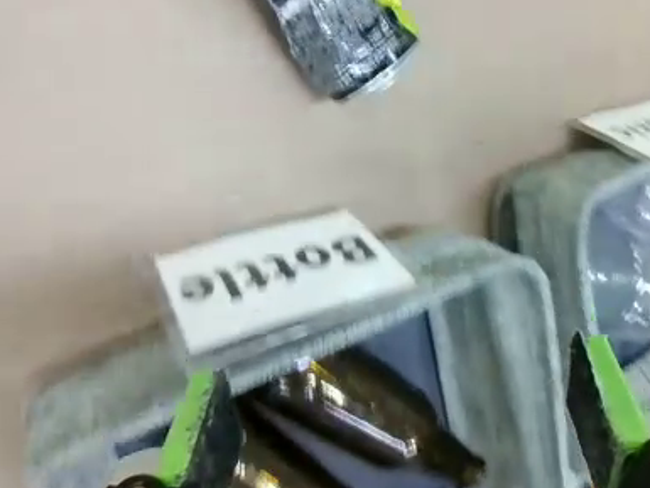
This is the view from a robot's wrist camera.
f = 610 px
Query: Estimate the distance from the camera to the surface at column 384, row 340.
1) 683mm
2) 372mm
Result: 2
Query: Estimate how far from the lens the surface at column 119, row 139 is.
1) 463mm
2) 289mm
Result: 2
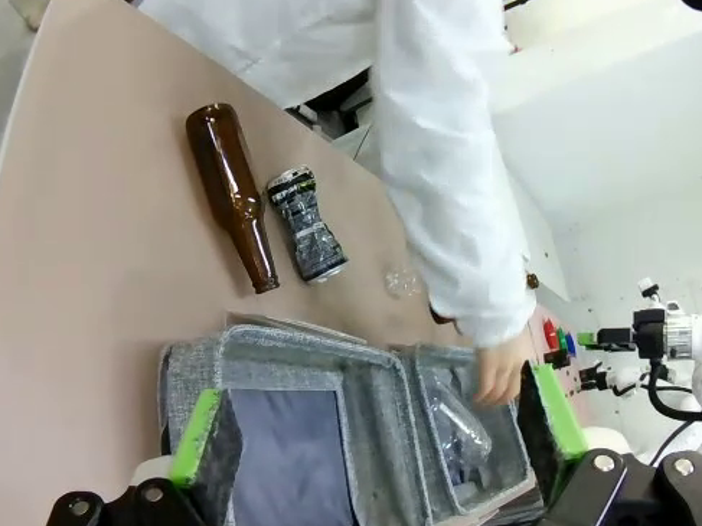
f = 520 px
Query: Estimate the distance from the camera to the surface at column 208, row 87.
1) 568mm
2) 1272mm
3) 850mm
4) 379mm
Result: 1
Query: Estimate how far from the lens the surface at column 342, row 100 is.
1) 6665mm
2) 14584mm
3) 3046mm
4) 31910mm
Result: 3
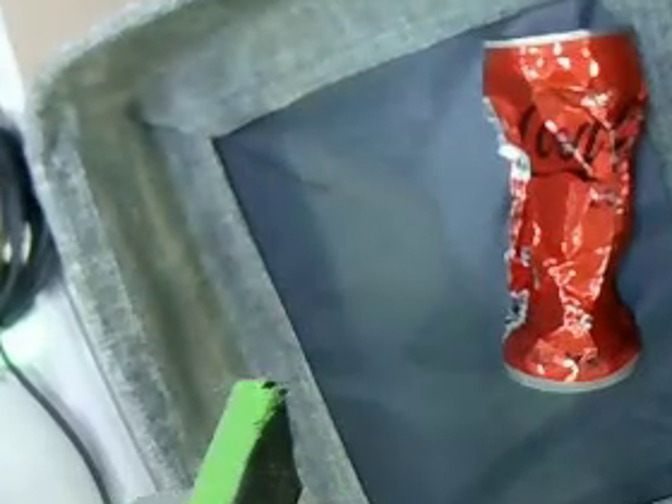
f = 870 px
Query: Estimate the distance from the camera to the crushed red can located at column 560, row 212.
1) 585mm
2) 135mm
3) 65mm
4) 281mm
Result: 4
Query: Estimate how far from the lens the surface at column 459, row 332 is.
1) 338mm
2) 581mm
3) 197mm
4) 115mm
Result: 1
